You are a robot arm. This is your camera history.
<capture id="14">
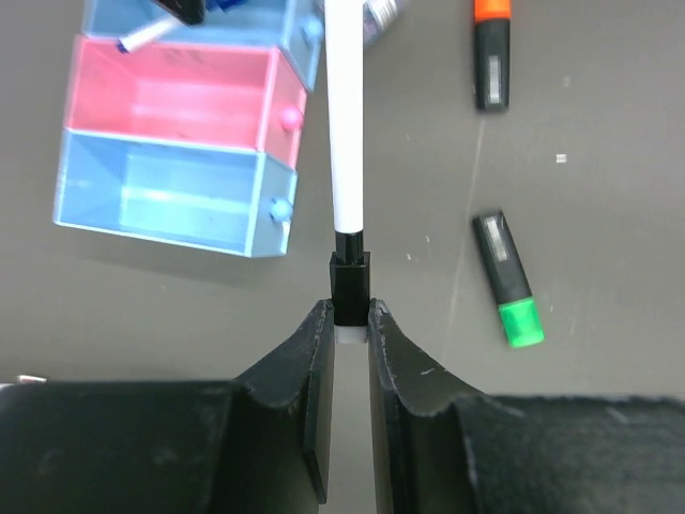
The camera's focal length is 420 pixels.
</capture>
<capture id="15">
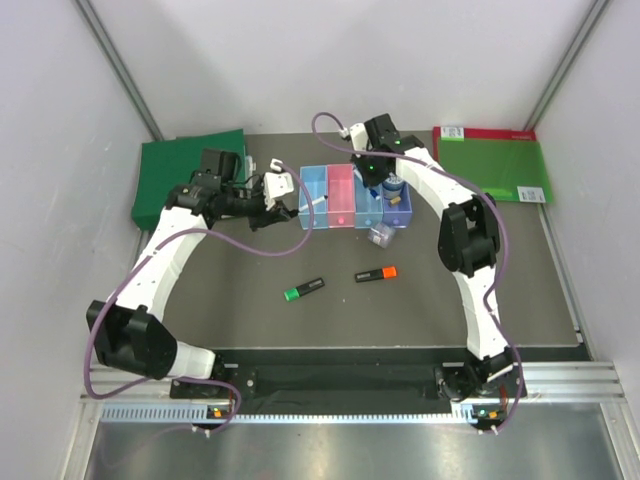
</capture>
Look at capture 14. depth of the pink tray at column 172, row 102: 38.5 cm
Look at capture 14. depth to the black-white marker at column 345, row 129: 11.4 cm
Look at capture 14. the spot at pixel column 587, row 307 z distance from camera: 32.3 cm
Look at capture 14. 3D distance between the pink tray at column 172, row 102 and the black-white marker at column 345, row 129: 33.4 cm
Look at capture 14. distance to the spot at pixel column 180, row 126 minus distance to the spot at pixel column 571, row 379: 6.2 cm
